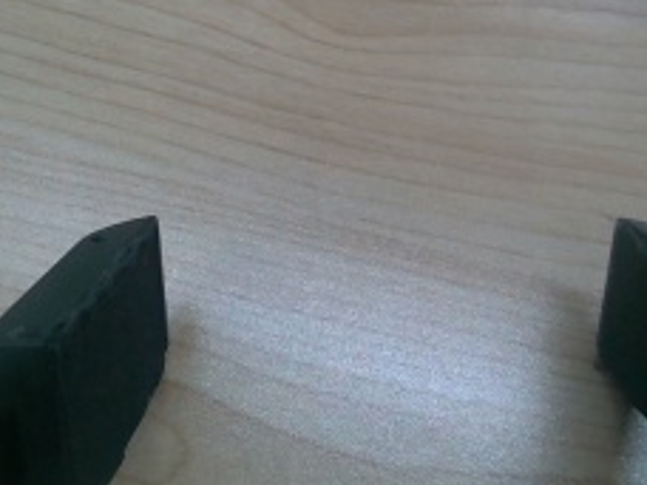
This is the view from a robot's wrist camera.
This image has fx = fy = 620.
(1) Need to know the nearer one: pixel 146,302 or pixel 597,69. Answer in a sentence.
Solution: Between pixel 146,302 and pixel 597,69, the lens is nearest to pixel 146,302.
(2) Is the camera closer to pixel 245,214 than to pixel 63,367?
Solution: no
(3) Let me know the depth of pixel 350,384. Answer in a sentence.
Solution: In this image, the depth of pixel 350,384 is roughly 10.2 centimeters.
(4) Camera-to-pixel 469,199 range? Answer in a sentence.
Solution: Pixel 469,199 is at a depth of 11.8 centimeters.
